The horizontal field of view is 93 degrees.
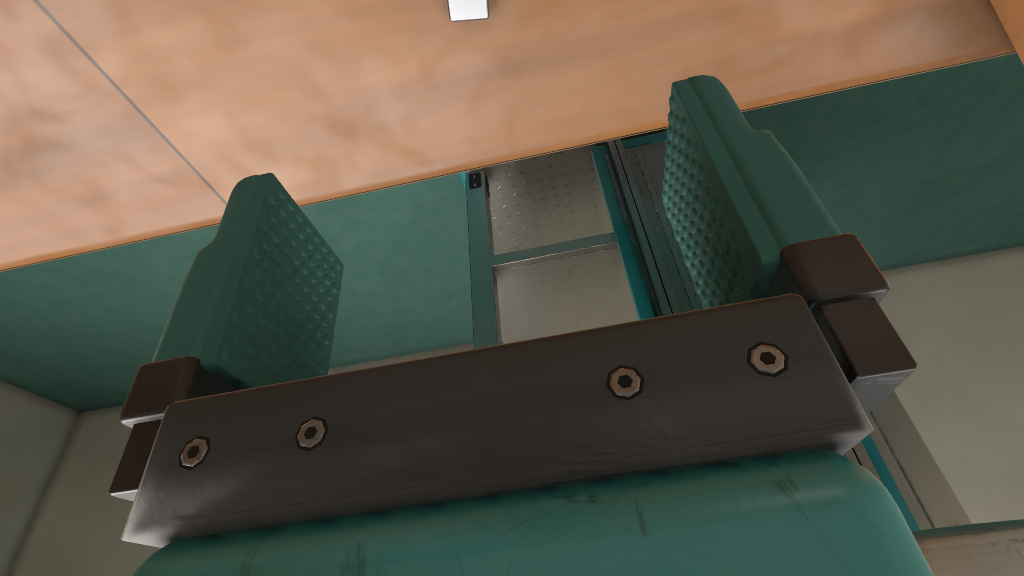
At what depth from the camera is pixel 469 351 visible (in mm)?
71

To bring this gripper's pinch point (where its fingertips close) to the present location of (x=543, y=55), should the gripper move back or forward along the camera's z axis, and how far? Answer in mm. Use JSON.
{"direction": "forward", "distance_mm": 46}

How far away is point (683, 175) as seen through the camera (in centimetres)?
11.0

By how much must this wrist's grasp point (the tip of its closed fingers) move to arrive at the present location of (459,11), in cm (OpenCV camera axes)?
(-0.9, -6.2, 2.8)

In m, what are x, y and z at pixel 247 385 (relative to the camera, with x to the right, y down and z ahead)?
(-0.052, 0.019, 0.096)

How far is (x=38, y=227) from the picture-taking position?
0.218 m

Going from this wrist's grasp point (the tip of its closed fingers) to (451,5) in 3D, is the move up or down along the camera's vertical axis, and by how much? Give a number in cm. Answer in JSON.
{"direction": "up", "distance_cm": 6.3}

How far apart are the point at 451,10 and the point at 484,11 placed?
0.41 inches

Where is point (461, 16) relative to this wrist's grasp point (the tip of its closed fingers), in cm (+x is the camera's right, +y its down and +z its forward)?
(-0.8, -6.1, 2.9)

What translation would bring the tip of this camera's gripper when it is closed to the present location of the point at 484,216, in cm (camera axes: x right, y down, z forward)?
(-4.3, -10.7, 78.2)

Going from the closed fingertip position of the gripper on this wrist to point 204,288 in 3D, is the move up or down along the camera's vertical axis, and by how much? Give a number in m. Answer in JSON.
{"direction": "down", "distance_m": 0.027}

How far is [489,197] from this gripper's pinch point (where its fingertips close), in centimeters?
87.6

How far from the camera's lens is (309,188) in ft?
0.702

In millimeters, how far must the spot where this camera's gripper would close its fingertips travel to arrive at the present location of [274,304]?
58

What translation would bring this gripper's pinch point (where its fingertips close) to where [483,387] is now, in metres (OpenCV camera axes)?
(0.004, 0.040, -0.062)

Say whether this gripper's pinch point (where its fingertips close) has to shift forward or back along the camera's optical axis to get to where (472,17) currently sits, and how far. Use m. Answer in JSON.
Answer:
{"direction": "forward", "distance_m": 0.030}

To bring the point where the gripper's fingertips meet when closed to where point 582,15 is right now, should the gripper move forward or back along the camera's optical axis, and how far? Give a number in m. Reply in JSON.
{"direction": "forward", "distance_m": 0.036}

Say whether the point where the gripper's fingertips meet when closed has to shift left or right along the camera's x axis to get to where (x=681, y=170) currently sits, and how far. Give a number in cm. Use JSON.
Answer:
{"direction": "right", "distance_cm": 4.7}
